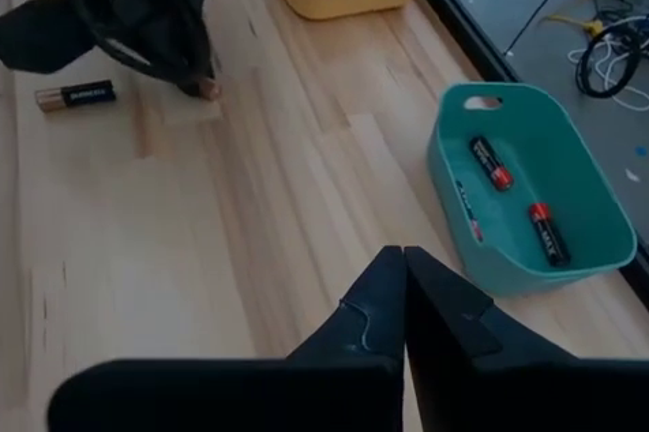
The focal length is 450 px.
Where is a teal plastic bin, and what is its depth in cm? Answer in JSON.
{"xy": [525, 126], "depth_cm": 36.0}
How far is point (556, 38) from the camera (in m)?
2.080
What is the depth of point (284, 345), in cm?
25.8
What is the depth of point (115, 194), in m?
0.287
